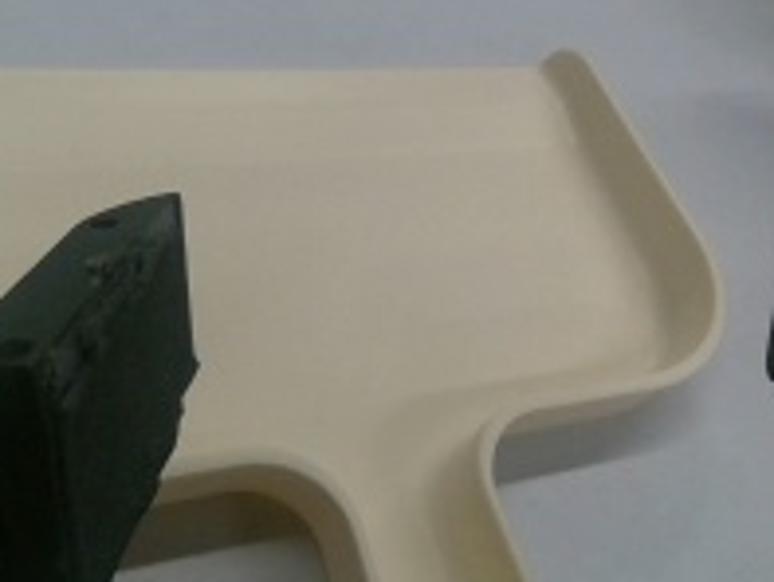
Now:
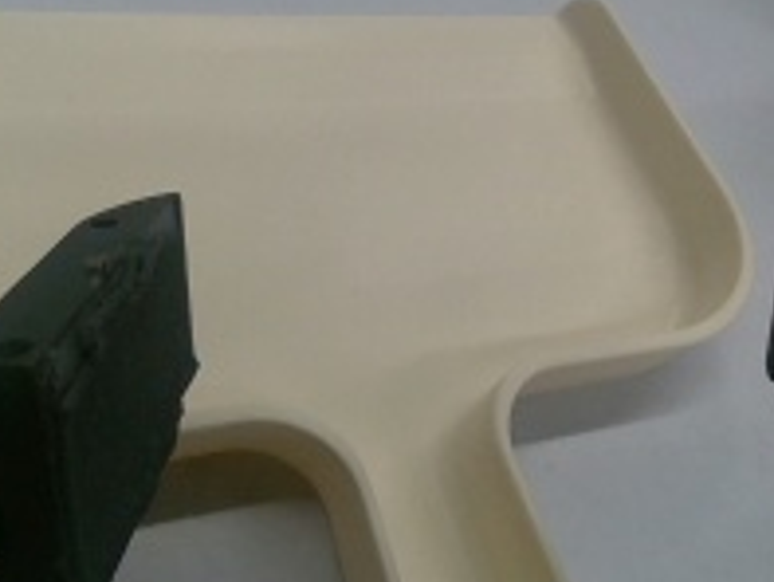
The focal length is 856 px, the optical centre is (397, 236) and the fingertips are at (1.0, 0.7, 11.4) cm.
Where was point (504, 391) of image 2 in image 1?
[489, 431]
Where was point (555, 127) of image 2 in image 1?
[538, 176]
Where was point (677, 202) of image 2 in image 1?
[654, 248]
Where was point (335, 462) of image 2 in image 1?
[327, 501]
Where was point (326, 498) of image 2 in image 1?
[319, 536]
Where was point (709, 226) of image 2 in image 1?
[684, 272]
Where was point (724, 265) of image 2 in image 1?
[699, 310]
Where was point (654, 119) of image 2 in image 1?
[631, 169]
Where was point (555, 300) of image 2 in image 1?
[538, 344]
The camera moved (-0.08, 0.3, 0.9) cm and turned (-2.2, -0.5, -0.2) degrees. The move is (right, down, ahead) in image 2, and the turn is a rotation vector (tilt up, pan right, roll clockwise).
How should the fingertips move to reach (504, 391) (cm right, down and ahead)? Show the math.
Same point in image 1: (489, 431)
Lens distortion: small, but the point shifts too little to triangulate reliably
Depth by eye ≈ 13.7 cm
Right of the camera = (x − centre x) × depth / focal length = (504 − 397) × 13.7 / 856 = 1.7 cm
Down from the camera = (y − centre y) × depth / focal length = (391 − 236) × 13.7 / 856 = 2.5 cm
From the fingertips = (right, down, depth) − fingertips = (1.7, 2.5, 13.7) − (1.0, 0.7, 11.4) = (0.7, 1.8, 2.3) cm
Between the fingers? no
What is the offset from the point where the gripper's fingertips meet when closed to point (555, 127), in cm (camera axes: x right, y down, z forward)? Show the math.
Same point in image 1: (538, 176)
Lens distortion: small
With the camera's turn undone = (538, 176) rotated by (2.2, 0.5, 0.2) degrees = (546, 143)
Shift in y = 143 − 127 = 16 px
Pixels from centre = 143 − 236 = -93 px
Depth = (focal length × move down − pixels from centre × move ahead) / shift = (856 × 0.3 − (-93) × 0.9) / 16 = (256.8 − (-83.7)) / 16 = 340.5 / 16 = 21.3 cm
Right of the camera = (x − centre x) × depth / focal length = (555 − 397) × 21.3 / 856 = 3.9 cm
Down from the camera = (y − centre y) × depth / focal length = (127 − 236) × 21.3 / 856 = -2.7 cm
From the fingertips = (right, down, depth) − fingertips = (3.9, -2.7, 21.3) − (1.0, 0.7, 11.4) = (2.9, -3.4, 9.9) cm
Between the fingers? no
